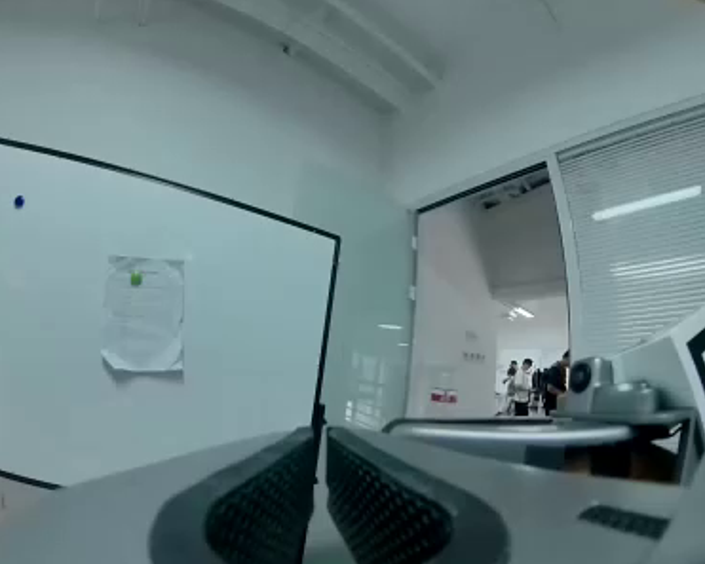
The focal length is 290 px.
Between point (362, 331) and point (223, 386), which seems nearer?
point (223, 386)

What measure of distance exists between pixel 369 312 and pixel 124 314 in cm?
126.0

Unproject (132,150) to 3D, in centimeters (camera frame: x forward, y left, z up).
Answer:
(111.7, 108.8, 67.3)

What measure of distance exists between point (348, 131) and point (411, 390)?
1960mm

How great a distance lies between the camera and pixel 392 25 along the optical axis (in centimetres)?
174.1

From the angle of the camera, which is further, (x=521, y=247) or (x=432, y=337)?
(x=521, y=247)

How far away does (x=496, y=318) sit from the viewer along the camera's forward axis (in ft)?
10.228

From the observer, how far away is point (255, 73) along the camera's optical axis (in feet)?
5.446

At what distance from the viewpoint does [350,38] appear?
5.711 ft

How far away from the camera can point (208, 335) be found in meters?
0.703

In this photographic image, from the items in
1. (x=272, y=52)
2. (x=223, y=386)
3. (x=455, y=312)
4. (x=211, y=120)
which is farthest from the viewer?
(x=455, y=312)

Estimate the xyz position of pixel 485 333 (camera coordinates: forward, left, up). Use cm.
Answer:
(289.7, -140.0, -53.2)

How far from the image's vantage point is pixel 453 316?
8.214 feet

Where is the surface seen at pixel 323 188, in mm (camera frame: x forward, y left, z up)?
(1634, 161, 550)

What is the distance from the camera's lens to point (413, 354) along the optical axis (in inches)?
70.92

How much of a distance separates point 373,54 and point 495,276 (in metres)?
2.581

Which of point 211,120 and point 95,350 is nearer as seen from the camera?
point 95,350

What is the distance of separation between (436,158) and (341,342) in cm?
145.0

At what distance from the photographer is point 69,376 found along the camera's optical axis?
483 millimetres

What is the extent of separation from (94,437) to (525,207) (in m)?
3.866

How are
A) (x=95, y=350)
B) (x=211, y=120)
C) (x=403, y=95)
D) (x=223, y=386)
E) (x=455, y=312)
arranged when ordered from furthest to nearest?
(x=455, y=312) → (x=403, y=95) → (x=211, y=120) → (x=223, y=386) → (x=95, y=350)

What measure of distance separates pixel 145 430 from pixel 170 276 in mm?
417

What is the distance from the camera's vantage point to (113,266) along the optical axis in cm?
58.0
